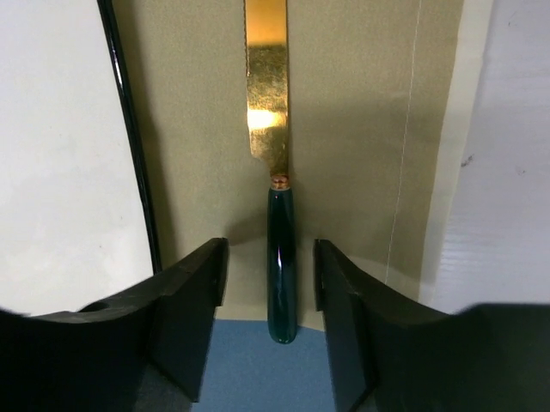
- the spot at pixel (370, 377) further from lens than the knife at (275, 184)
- Nope.
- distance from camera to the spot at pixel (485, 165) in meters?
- ~0.12m.
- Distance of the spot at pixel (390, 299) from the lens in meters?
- ~0.08m.
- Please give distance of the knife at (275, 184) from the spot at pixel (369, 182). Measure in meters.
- ~0.04m.
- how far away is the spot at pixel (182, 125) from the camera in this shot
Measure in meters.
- ~0.13m.
